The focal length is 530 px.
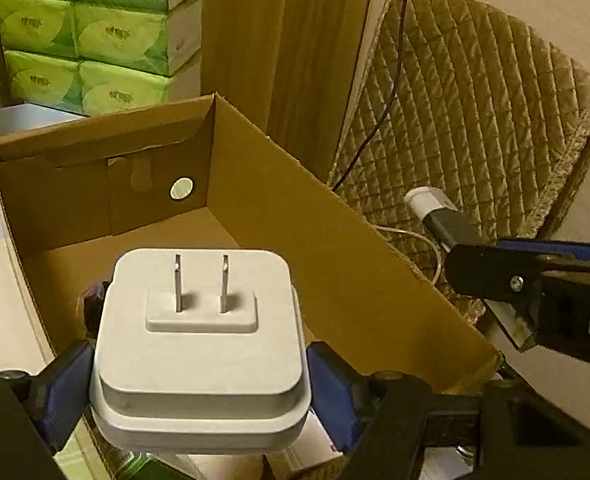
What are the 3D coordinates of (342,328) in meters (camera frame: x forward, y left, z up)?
(0.407, -0.037, -0.068)

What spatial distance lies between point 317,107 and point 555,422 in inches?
38.56

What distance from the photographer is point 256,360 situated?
0.133m

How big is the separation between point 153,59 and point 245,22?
277 mm

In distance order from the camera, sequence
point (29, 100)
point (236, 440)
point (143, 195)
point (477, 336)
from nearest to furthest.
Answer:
1. point (236, 440)
2. point (477, 336)
3. point (143, 195)
4. point (29, 100)

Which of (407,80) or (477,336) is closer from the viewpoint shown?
(477,336)

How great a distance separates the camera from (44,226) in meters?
0.430

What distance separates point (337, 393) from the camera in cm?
11.9

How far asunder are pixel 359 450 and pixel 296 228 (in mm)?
345

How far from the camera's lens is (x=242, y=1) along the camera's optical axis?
761 mm

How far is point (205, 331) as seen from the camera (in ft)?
0.452

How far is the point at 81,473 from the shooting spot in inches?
12.06

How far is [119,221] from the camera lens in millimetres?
478

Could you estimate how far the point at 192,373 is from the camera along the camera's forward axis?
0.417ft

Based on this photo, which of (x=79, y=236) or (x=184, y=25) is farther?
(x=184, y=25)

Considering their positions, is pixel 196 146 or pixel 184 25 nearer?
pixel 196 146

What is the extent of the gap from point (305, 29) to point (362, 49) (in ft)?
0.484

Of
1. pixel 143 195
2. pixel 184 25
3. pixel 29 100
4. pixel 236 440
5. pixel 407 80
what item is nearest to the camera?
pixel 236 440

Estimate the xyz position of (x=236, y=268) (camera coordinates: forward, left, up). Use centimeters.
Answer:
(15.9, 1.8, -0.9)

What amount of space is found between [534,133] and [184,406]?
2.244 feet

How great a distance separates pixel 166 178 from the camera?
487 millimetres

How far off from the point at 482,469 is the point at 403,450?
0.013 meters

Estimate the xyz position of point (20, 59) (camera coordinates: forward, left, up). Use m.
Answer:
(0.606, 0.357, 0.242)
